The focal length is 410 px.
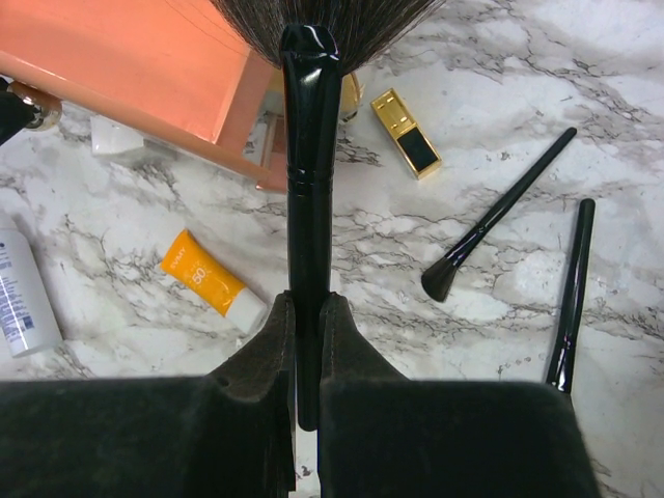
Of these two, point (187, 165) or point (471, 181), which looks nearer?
point (471, 181)

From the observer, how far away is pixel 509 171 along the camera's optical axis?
33.6 cm

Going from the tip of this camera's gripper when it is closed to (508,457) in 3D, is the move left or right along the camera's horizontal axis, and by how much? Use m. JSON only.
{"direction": "right", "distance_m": 0.019}

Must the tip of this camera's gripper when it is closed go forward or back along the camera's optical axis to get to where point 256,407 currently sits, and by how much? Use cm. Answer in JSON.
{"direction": "back", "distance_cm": 9.4}

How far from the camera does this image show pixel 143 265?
0.412 meters

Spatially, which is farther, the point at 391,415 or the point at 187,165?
the point at 187,165

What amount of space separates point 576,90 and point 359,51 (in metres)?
0.305

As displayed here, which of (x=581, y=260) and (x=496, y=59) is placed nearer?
(x=581, y=260)

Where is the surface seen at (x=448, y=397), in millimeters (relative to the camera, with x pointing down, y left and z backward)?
(12, -9, -33)

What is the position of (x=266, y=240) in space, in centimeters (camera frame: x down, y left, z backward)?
(-1.1, 6.5, -38.3)

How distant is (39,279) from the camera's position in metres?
0.427

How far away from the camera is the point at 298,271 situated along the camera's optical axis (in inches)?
5.16

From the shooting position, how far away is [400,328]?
35.4 centimetres

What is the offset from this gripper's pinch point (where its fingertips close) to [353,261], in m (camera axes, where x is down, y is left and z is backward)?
(-0.011, -0.022, -0.215)

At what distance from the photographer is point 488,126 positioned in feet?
1.119

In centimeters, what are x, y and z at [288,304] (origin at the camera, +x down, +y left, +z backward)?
(1.7, 1.5, -13.1)

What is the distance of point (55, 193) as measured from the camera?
17.30 inches

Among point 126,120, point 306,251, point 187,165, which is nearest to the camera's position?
point 306,251

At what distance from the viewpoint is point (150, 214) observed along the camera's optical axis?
41.2 centimetres

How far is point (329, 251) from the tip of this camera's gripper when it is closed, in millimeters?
25

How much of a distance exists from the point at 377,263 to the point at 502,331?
0.119m

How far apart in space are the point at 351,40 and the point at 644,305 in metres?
0.332

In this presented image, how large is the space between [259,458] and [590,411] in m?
0.349

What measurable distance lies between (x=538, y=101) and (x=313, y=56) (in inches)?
11.79

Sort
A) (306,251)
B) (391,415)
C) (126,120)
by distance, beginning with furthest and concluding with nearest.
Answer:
(126,120), (306,251), (391,415)

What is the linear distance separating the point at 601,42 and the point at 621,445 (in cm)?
32.0

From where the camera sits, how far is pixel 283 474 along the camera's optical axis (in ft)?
0.266
